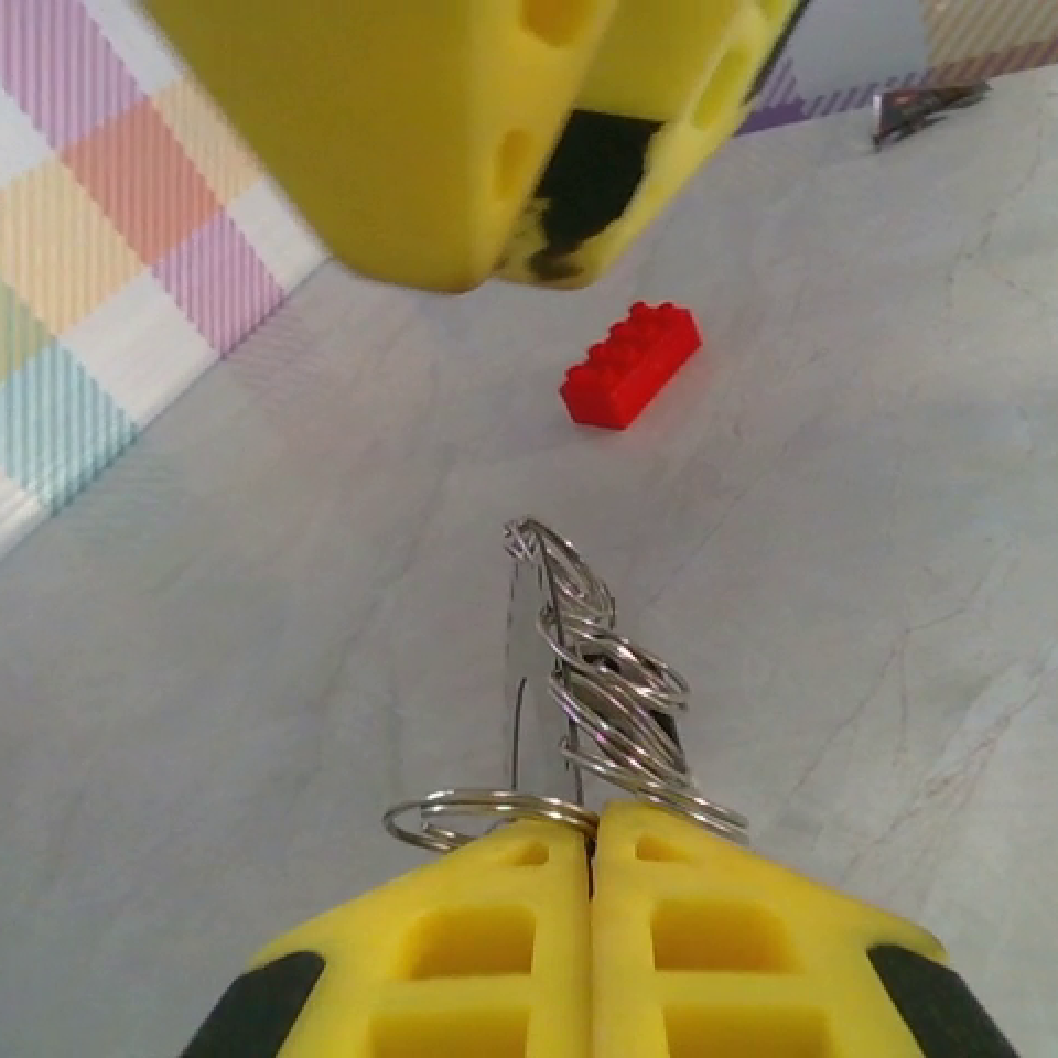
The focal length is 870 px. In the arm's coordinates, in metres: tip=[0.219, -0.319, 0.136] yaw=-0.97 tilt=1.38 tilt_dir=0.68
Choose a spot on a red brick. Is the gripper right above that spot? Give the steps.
Red brick: pixel (633, 364)
Spot straight below the gripper: below the picture
Offset right in the picture ≈ -0.014 m
Offset up in the picture ≈ 0.284 m
Picture right, in the arm's axes = (cos(yaw), sin(yaw)) = (cos(-0.97), sin(-0.97)) = (0.565, -0.825)
Picture up, in the arm's axes = (-sin(yaw), cos(yaw)) = (0.825, 0.565)
Move = offset right × picture right + offset up × picture up = -0.014 × (0.565, -0.825) + 0.284 × (0.825, 0.565) = (0.226, 0.172) m
Goal = tip + move = (0.219, -0.319) + (0.226, 0.172) = (0.445, -0.147) m
Length of the move = √(0.226² + 0.172²) = 0.284 m
Lined up (within 0.02 m)? 0.284 ≥ 0.02, so no
